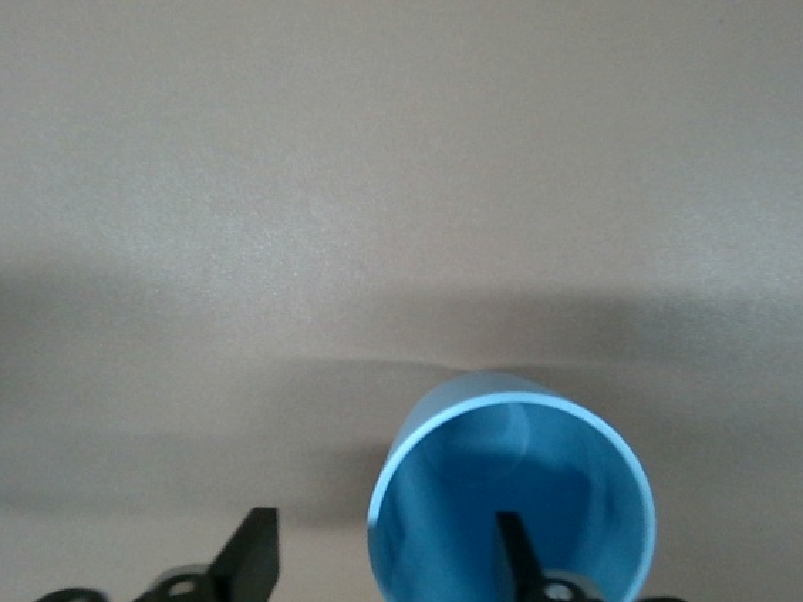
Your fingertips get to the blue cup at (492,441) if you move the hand 2 in to the right, 0 in up and 4 in forward.
